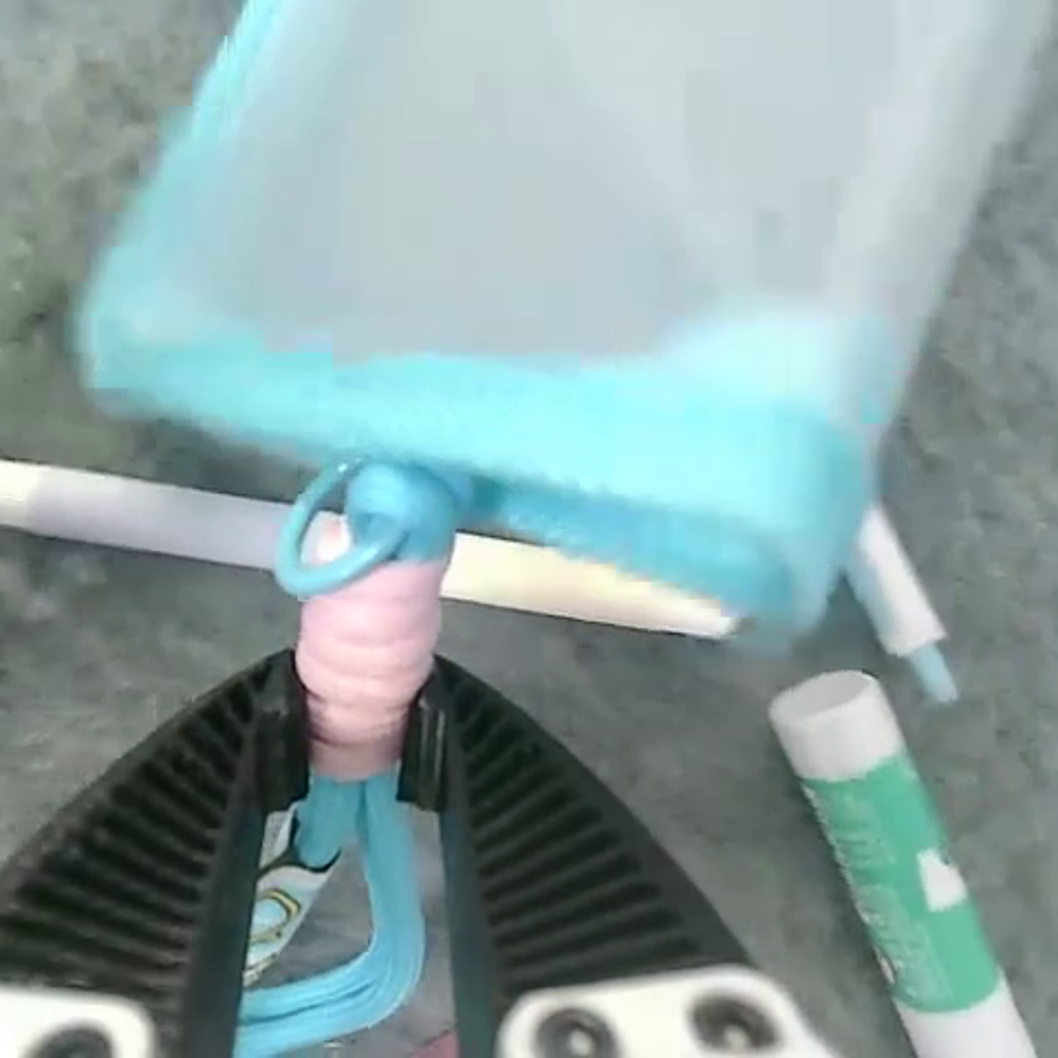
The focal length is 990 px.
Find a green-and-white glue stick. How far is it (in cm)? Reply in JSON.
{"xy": [836, 726], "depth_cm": 17.6}
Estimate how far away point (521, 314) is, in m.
0.161
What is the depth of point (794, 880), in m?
0.194
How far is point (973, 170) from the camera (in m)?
0.195
